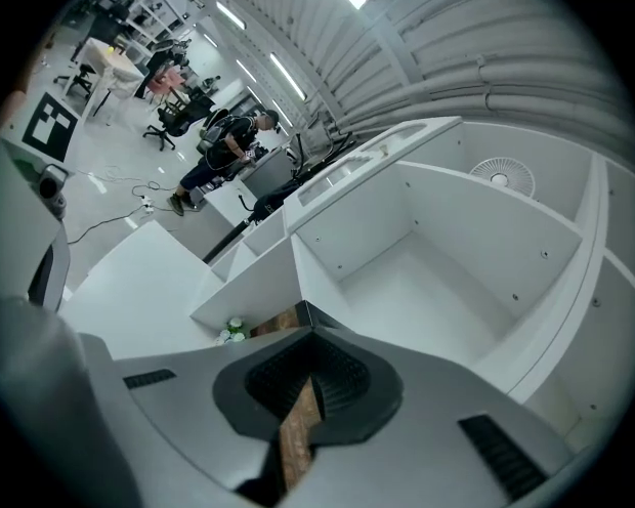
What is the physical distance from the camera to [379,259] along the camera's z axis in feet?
1.579

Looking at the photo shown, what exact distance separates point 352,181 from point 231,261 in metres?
0.629

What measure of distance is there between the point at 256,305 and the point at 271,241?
0.288 m

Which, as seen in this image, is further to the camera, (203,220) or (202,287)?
(203,220)

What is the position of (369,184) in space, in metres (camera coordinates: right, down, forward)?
(0.129, -0.173, 0.357)

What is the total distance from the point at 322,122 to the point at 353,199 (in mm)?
3840

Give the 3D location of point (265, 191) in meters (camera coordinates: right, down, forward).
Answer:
(-0.890, -1.086, 2.483)

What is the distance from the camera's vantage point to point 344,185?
0.354 meters

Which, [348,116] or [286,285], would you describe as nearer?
[286,285]

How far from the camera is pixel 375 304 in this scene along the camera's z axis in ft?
1.305

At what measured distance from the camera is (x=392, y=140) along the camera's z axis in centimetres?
45.6

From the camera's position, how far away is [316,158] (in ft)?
9.191

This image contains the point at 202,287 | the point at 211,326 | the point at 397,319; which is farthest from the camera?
the point at 202,287

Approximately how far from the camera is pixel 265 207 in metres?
0.786

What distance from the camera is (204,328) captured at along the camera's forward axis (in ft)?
1.608

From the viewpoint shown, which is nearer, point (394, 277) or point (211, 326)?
point (394, 277)

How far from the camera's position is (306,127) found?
3607 millimetres

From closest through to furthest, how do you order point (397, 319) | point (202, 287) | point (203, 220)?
point (397, 319) → point (202, 287) → point (203, 220)

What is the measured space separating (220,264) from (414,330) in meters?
0.799

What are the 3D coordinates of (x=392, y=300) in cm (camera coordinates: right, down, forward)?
(19.8, 12.3, 37.7)

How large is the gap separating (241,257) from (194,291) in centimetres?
26.9

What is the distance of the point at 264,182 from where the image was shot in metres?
2.409

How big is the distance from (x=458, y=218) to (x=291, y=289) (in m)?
0.479
